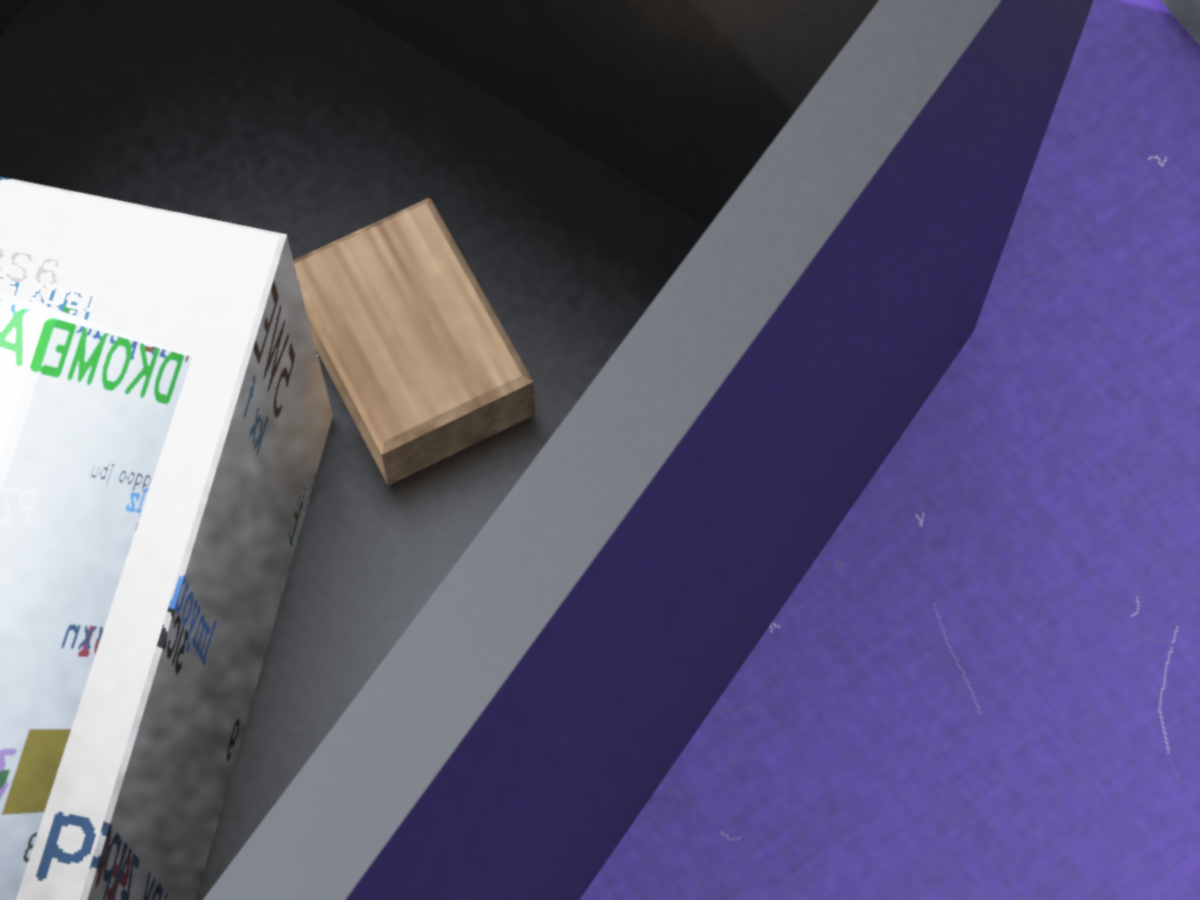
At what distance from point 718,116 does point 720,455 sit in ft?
0.467

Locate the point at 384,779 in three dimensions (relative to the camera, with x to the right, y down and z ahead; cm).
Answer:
(-2.2, 3.3, 24.3)

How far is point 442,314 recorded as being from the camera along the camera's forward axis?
0.426 meters

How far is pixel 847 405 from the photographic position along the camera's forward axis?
1.164ft

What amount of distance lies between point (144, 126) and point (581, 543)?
23.6 cm

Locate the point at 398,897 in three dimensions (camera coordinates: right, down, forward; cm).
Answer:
(-2.2, 4.9, 26.3)

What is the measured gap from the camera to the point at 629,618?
29.2 centimetres

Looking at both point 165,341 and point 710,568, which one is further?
point 165,341

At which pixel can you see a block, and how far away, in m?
(412,341), 0.424 m

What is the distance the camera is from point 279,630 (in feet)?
1.388

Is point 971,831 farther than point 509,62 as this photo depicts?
No

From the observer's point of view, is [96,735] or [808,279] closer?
[808,279]

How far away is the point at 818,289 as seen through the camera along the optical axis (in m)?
0.279

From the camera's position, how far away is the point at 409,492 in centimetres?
43.3

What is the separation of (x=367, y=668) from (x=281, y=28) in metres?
0.131

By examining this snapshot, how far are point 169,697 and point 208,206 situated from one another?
12.9 cm

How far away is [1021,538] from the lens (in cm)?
43.3

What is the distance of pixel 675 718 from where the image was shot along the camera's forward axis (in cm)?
38.4
